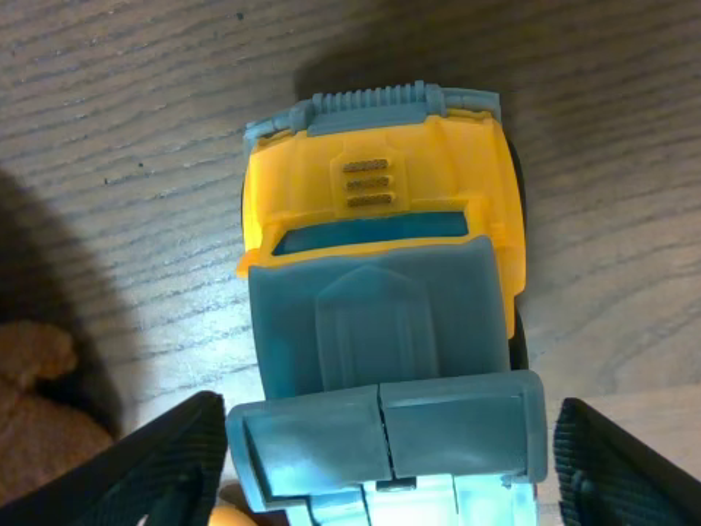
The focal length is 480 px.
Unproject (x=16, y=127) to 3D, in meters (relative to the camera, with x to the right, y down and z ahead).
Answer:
(-0.091, -0.037, 0.135)

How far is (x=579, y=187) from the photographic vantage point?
0.410 feet

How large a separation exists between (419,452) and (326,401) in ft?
0.051

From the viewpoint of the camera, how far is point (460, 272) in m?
0.070

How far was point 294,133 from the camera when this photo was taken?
0.308 feet

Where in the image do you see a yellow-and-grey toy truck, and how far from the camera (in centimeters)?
(381,294), 7.1 centimeters

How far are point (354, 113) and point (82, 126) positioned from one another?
8.2 cm

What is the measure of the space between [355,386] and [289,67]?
0.284ft

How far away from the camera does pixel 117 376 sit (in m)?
0.163

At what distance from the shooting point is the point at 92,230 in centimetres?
14.4

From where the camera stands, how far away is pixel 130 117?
131 mm

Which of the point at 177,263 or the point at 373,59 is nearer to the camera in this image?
the point at 373,59

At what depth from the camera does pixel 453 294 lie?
0.230 ft

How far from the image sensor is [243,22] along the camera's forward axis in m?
0.119

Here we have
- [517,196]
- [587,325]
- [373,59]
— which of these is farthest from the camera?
[587,325]

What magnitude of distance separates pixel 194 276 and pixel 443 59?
0.094 m

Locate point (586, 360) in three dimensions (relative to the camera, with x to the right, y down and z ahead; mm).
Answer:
(74, 31, 144)

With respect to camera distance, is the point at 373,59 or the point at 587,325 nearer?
the point at 373,59
